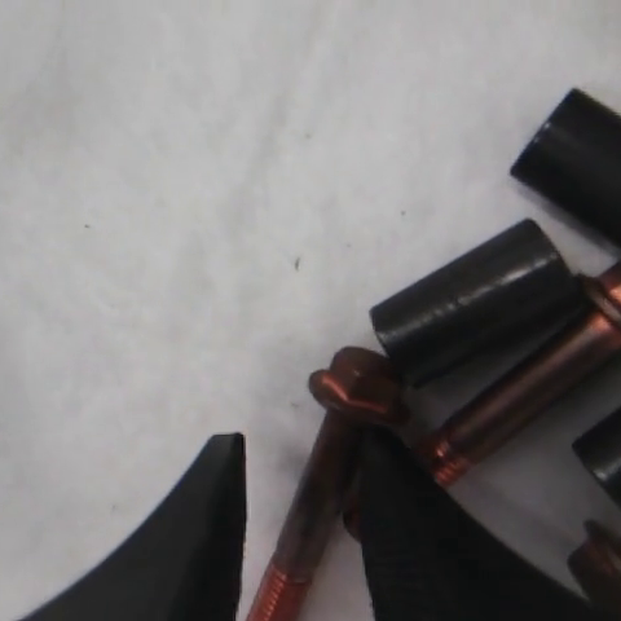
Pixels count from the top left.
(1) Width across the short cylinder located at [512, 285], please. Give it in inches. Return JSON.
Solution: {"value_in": 0.7}
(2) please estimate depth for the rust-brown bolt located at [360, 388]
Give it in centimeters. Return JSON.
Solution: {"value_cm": 11.5}
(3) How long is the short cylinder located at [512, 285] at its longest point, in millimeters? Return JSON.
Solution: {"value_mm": 33}
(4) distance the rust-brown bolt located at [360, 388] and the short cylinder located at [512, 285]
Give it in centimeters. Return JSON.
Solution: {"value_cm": 3.2}
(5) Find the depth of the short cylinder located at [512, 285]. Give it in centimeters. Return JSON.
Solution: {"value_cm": 11.0}
